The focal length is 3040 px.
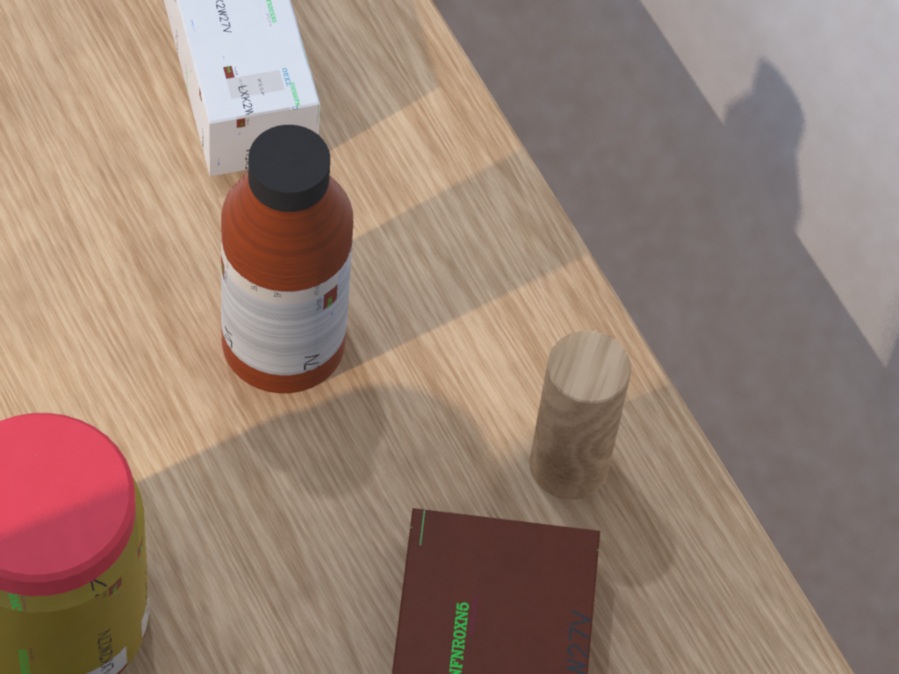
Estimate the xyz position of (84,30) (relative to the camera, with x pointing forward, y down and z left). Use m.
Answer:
(1.294, -0.130, 0.155)

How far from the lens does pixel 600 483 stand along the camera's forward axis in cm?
119.3

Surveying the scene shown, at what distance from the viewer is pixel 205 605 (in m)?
1.16

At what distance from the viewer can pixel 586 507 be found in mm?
1193

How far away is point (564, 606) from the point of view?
3.736 feet

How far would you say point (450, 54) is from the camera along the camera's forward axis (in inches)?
51.16

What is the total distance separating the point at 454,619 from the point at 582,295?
0.564ft

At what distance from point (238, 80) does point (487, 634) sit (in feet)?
0.85

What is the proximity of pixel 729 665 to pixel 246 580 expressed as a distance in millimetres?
188

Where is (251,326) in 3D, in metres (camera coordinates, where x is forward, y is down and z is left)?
(1.172, -0.004, 0.076)

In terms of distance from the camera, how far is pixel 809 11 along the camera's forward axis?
4.111ft

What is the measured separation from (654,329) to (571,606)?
1.433ft

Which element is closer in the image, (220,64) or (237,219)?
(237,219)

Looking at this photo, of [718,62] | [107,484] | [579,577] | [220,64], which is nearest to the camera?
[107,484]

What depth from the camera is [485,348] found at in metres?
1.23

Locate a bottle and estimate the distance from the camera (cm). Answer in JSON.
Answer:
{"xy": [285, 264], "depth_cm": 113.0}

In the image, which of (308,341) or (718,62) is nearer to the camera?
(308,341)

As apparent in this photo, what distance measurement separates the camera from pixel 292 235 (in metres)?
1.12
